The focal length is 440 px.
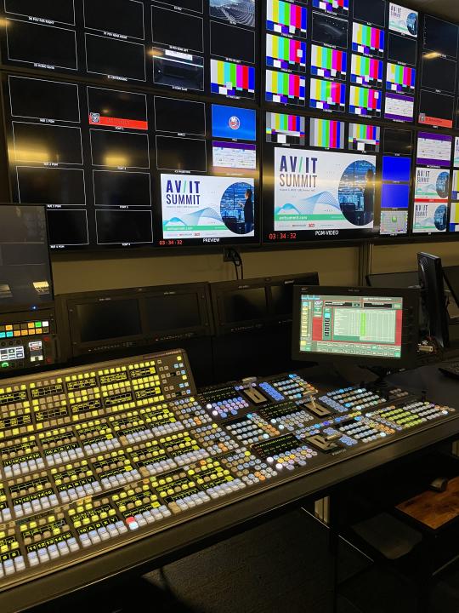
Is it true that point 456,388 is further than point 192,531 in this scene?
Yes

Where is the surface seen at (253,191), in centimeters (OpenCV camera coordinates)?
(12, -59, 225)

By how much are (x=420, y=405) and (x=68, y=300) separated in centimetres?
125

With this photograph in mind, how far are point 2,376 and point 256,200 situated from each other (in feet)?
4.82

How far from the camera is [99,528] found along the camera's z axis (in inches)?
35.2

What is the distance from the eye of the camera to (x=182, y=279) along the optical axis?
223 centimetres

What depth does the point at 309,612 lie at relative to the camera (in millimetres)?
1654

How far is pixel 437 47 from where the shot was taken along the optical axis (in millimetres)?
2844

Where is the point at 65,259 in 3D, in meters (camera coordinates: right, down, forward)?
(-0.73, -0.21, 1.93)

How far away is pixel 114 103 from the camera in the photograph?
186 cm

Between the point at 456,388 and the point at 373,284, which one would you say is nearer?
the point at 456,388

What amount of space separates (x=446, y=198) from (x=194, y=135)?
6.38ft

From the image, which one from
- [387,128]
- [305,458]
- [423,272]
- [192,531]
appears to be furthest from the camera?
[387,128]

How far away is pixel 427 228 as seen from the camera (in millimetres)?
2973

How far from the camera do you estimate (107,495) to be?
0.98 metres

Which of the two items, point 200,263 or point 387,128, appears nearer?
point 200,263

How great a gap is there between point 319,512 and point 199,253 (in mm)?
1440

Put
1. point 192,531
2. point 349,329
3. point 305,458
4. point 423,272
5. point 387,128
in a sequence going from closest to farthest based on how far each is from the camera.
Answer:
point 192,531, point 305,458, point 349,329, point 423,272, point 387,128

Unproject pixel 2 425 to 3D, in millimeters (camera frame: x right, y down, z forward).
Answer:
(-616, 321, 1186)

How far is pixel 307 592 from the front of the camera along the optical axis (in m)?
1.75

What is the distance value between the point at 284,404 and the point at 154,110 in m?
1.39

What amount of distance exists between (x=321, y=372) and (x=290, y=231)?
922 mm

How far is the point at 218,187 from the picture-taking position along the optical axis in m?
2.15
